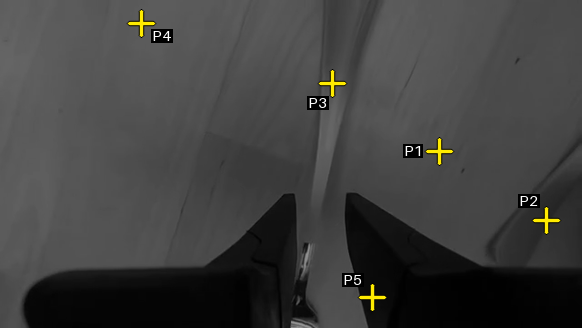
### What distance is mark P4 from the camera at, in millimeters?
106 millimeters

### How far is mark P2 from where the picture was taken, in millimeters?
124 millimeters

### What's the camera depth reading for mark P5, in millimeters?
80 millimeters

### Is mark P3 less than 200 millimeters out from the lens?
yep

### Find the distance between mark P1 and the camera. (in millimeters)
119 millimeters

